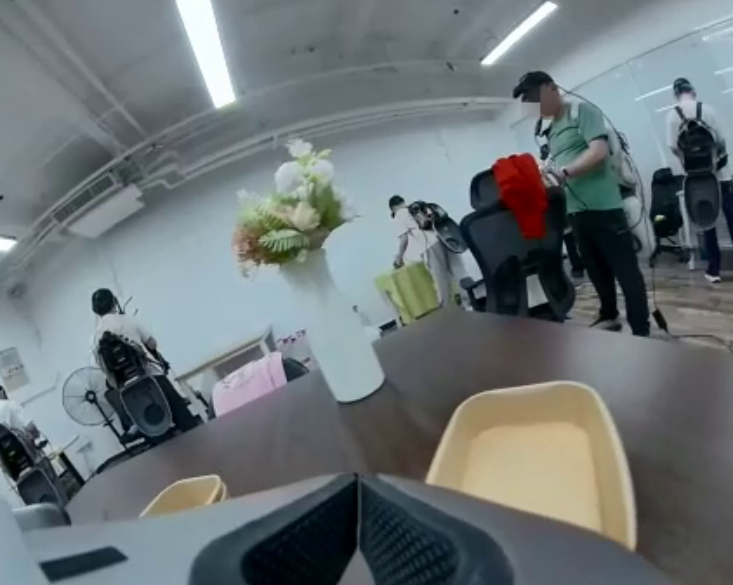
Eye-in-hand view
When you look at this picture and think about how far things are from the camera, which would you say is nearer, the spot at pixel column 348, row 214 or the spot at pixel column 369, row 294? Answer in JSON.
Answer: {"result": "spot at pixel column 348, row 214"}
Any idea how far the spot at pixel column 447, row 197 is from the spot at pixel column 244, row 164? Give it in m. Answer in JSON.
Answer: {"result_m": 2.77}
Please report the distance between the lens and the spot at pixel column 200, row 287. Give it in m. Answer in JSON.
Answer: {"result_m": 2.93}
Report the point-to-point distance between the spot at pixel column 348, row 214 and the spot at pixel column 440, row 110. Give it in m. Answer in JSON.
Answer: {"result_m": 4.21}
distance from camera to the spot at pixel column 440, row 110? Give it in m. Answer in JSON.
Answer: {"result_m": 3.51}
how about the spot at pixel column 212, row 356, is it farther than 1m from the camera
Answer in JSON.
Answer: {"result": true}
